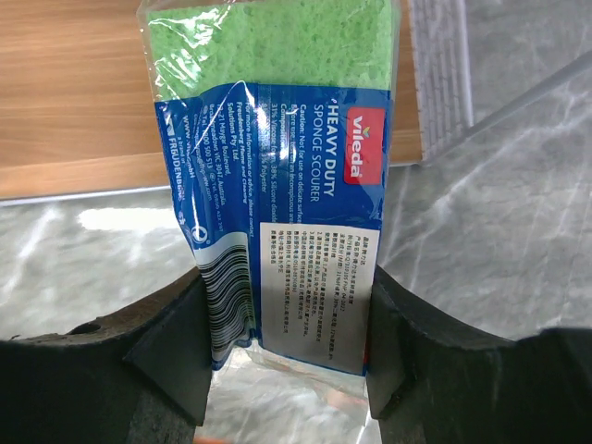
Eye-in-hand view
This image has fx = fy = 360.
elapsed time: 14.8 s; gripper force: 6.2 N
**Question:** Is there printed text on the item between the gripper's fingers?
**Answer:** Yes, there is.

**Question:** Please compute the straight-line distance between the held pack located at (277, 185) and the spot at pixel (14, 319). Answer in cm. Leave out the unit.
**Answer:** 25.6

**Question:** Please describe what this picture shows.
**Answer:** A black two-fingered gripper holds a packaged green sponge scourer with a blue printed label above a grey surface, with a brown, wood-like object behind it.

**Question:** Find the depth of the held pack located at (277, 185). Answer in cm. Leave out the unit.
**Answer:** 10.2

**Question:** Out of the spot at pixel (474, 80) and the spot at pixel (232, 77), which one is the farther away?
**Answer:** spot at pixel (474, 80)

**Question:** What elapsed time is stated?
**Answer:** 14.8 s

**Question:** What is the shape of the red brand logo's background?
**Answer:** Roughly rectangular

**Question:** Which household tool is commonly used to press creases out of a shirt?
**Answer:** A clothes iron

